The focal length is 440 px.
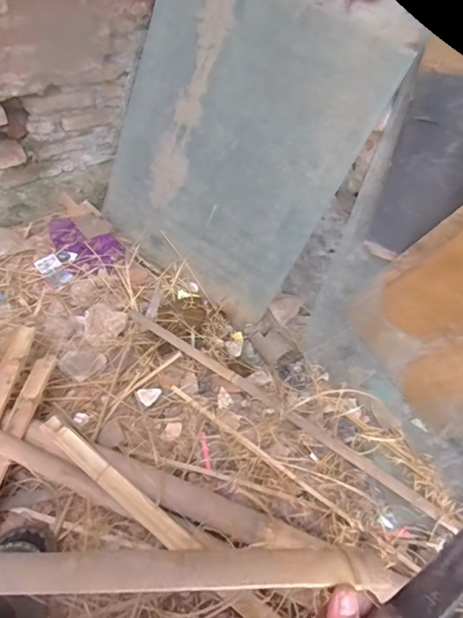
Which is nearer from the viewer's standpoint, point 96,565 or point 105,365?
point 96,565

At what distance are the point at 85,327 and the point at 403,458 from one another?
80.6 centimetres

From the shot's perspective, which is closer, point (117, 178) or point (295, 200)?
point (295, 200)

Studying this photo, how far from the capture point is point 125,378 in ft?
3.50

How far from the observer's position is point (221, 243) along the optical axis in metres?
1.18

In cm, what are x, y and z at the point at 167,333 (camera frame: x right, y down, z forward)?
(-16.8, 6.4, 116.2)

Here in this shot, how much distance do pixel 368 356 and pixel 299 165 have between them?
20.32 inches

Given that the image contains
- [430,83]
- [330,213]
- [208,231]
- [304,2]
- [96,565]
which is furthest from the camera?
[208,231]

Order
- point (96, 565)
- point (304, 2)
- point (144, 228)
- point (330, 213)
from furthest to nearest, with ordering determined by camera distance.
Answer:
point (144, 228) > point (330, 213) > point (304, 2) > point (96, 565)

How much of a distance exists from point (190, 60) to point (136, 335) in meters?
0.71

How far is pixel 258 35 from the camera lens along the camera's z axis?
3.110 ft

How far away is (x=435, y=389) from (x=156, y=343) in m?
0.67

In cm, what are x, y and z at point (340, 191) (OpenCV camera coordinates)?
(24.9, -26.9, 100.5)

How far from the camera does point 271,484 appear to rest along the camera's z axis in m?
0.93

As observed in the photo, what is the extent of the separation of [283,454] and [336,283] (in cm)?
42.5

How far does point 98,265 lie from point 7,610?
0.82 m

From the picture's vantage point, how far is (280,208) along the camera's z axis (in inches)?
41.12

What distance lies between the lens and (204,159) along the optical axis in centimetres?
111.8

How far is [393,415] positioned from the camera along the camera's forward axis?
1.03m

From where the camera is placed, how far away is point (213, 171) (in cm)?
111.5

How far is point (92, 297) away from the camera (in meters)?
1.19

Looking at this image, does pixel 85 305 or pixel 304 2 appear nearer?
pixel 304 2

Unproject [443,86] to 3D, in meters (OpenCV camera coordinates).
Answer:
(0.371, -0.389, 0.761)
